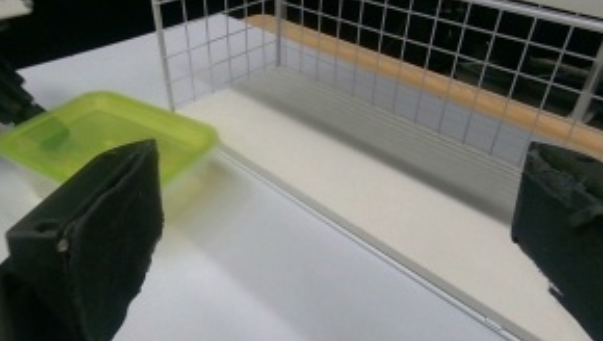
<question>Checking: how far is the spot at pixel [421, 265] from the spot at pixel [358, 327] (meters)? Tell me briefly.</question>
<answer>Going straight from the spot at pixel [421, 265] to the spot at pixel [358, 327] covers 0.060 meters.</answer>
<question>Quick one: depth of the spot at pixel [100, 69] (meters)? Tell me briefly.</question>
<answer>The z-distance from the camera to the spot at pixel [100, 69] is 0.549 meters.</answer>
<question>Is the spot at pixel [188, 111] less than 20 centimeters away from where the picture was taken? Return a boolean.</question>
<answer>false</answer>
